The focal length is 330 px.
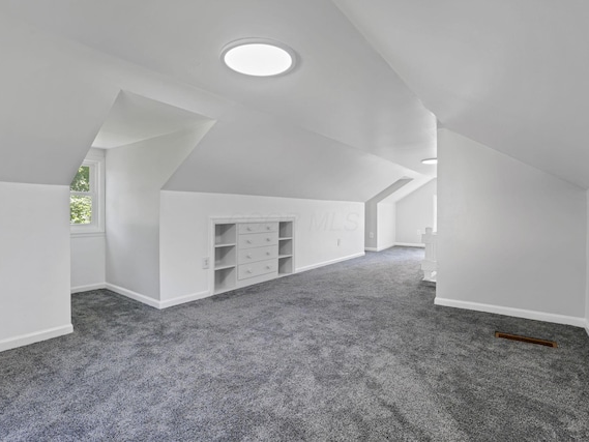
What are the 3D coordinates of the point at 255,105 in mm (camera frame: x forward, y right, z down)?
(2727, -327, -967)

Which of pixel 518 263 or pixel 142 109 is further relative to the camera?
pixel 518 263

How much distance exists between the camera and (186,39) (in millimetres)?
1657

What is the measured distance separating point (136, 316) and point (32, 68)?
88.9 inches

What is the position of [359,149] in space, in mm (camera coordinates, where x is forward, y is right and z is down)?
(4641, 926, -1013)

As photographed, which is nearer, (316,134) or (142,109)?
(142,109)

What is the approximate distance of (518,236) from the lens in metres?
3.20

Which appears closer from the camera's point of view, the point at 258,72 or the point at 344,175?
the point at 258,72

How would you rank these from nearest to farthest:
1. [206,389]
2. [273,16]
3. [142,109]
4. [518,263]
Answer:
[273,16] < [206,389] < [142,109] < [518,263]

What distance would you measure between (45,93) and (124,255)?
7.71 feet

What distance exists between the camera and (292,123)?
3354mm

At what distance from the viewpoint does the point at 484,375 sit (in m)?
2.07

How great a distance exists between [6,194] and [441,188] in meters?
3.97

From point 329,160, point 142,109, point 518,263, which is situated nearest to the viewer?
point 142,109

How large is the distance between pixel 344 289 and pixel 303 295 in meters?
0.63

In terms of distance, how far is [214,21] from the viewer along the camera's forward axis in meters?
1.49

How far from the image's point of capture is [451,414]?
166 cm

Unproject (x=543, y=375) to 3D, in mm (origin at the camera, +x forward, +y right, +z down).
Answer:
(2071, 1576, 974)

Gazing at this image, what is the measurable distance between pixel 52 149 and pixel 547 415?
356cm

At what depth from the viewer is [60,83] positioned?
2.03m

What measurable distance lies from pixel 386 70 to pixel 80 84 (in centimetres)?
195

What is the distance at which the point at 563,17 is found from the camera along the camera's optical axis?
0.69 meters

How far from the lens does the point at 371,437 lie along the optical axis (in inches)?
58.8
